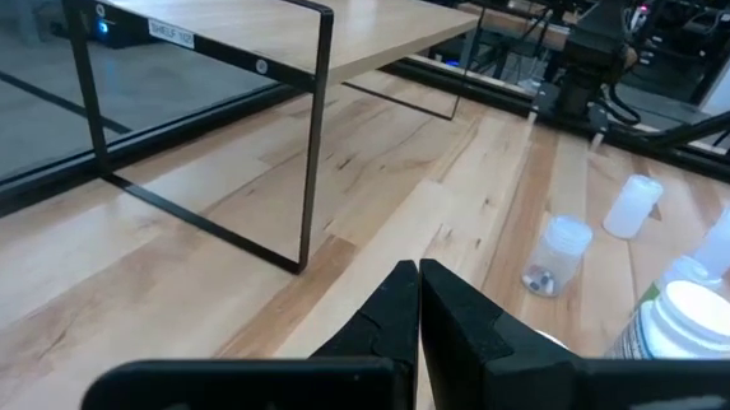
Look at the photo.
Could you work out the distance between pixel 353,148 and pixel 333,172 in cm? Roughly is fine. Answer: 7 centimeters
Which one is farther, camera-wise: pixel 333,172 or pixel 649,158? Answer: Pixel 649,158
Estimate the camera's range to pixel 51,141. I need it in cm. Roughly is fine. Answer: 177 centimeters
What's the depth to pixel 429,101 in cm? Roughly is fine. Answer: 68 centimeters
Guess how far pixel 306,144 is from the lens. I need it in cm. Roughly is fine. Answer: 48 centimeters
Give the depth of pixel 335,204 relative to the camera. I need it in cm. Roughly is fine. Answer: 39 centimeters
